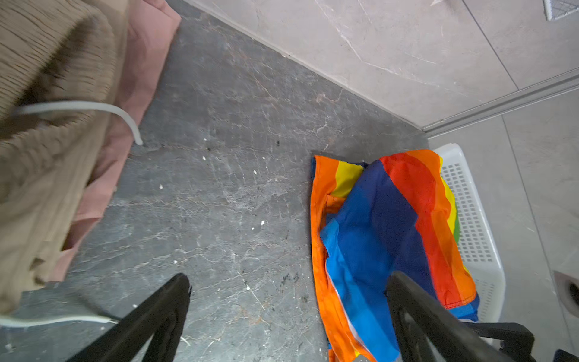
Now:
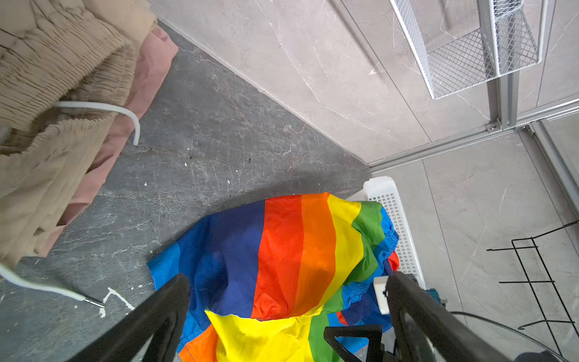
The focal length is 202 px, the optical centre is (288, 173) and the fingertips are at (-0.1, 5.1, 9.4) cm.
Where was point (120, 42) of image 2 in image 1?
[80, 12]
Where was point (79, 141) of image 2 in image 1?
[60, 152]
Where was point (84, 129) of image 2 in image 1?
[55, 138]
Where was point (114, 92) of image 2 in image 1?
[93, 84]
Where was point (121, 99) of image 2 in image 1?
[102, 92]
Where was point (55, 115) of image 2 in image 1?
[33, 123]
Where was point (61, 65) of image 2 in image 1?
[4, 57]
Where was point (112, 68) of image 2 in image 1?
[87, 52]
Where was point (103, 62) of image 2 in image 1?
[69, 46]
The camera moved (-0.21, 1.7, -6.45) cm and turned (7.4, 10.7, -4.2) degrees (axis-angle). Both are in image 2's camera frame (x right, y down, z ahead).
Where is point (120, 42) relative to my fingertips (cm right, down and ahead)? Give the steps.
Match in image 1: (80, 12)
Lens distortion: small
Corrected for the turn = (80, 12) rotated by (-7.4, -10.7, 4.2) degrees = (29, 3)
Shift in x = 29 - 120 = -91 px
Pixels from centre = 29 - 288 = -259 px
Depth = (focal length × move right - pixels from centre × move ahead) / shift = (202 × (-0.21) - (-259) × (-6.45)) / (-91) = (-42.42 - 1670.55) / (-91) = -1712.97 / (-91) = 18.8 cm
Right of the camera ≈ -15.7 cm
Down from the camera ≈ -11.4 cm
From the fingertips = (right, down, depth) - fingertips = (-15.7, -11.4, 18.8) - (-0.1, 5.1, 9.4) = (-15.6, -16.5, 9.4) cm
Is that point where the fingertips would close? no
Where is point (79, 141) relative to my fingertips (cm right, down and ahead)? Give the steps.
Match in image 1: (60, 152)
Lens distortion: small
Corrected for the turn = (60, 152) rotated by (-7.4, -10.7, 4.2) degrees = (-44, 153)
Shift in x = -44 - 79 = -123 px
Pixels from centre = -44 - 288 = -332 px
Depth = (focal length × move right - pixels from centre × move ahead) / shift = (202 × (-0.21) - (-332) × (-6.45)) / (-123) = (-42.42 - 2141.4) / (-123) = -2183.82 / (-123) = 17.8 cm
Right of the camera ≈ -18.5 cm
Down from the camera ≈ -2.6 cm
From the fingertips = (right, down, depth) - fingertips = (-18.5, -2.6, 17.8) - (-0.1, 5.1, 9.4) = (-18.4, -7.7, 8.4) cm
Is that point where the fingertips would close? no
